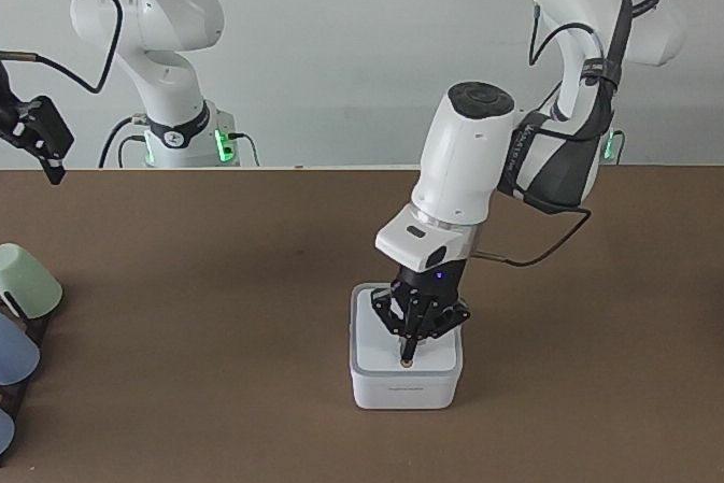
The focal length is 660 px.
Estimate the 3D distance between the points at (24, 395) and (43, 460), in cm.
10.9
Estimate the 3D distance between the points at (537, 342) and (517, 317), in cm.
5.2
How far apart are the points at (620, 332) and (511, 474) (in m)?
0.305
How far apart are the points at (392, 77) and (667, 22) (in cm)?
88.0
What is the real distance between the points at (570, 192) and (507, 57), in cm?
119.5
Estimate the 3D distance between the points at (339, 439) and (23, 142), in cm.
53.5
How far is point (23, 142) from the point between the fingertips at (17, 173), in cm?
7.7
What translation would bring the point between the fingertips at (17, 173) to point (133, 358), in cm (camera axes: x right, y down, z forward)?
1.4, 22.7, 28.9
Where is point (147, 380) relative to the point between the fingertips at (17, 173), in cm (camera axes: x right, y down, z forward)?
4.3, 25.7, 26.8
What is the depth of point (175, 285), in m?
1.083
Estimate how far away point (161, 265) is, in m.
1.103
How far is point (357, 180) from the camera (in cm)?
123.7
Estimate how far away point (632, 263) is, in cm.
111.8
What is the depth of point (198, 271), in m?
1.101
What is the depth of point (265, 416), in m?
0.949
